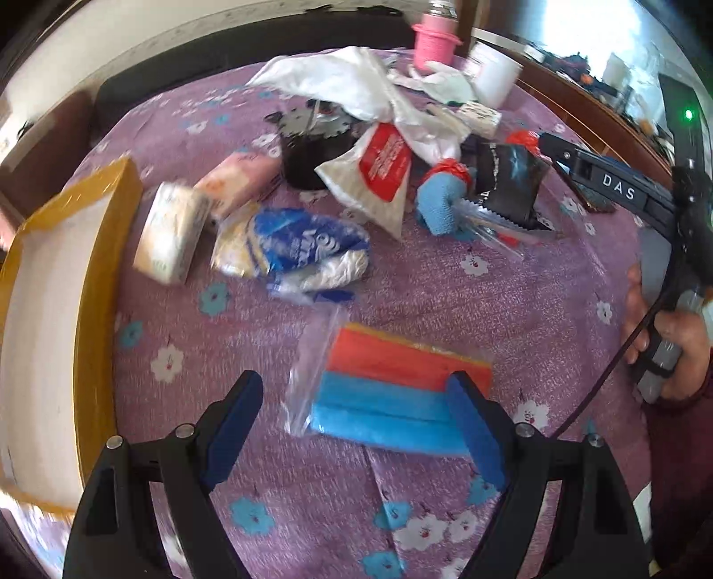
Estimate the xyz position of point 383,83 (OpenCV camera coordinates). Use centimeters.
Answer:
(1.9, -14.4, 14.0)

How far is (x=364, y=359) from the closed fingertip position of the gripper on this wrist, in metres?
0.01

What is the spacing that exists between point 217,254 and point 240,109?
29.5 centimetres

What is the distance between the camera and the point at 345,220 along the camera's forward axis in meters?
0.19

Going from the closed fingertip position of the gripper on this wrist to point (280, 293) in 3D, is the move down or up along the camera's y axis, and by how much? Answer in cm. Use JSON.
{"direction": "up", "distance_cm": 3.8}

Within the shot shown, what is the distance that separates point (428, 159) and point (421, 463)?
209mm

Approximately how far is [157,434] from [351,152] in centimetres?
21.3

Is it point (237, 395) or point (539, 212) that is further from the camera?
point (539, 212)

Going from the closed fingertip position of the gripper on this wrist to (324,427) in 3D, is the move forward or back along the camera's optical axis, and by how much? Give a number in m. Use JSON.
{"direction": "back", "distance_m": 0.019}

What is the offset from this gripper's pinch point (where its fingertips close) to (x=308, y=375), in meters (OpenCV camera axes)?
(-0.024, 0.004, 0.006)

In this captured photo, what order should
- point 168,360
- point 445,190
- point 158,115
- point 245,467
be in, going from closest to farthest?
point 245,467 < point 168,360 < point 445,190 < point 158,115

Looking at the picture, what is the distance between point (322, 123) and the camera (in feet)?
0.55

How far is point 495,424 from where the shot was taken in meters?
0.07

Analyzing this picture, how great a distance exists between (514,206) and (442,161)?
7.3cm

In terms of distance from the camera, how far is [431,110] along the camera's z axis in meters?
0.21

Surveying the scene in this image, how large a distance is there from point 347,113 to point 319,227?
109 millimetres

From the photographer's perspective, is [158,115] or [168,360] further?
[158,115]

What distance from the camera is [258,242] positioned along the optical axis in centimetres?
13.9

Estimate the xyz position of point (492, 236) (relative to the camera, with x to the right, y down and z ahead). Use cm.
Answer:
(10.5, -4.9, 18.8)

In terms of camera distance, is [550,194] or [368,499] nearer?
[368,499]

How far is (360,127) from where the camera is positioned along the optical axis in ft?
0.56

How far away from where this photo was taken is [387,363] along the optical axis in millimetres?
122

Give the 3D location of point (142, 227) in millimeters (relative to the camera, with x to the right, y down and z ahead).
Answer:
(-191, -65, 186)

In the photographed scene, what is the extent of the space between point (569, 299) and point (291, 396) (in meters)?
0.21

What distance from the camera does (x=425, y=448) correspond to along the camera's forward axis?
0.11 m

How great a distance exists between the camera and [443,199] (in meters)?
0.16

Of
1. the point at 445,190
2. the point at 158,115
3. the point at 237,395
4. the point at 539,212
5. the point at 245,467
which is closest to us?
the point at 237,395
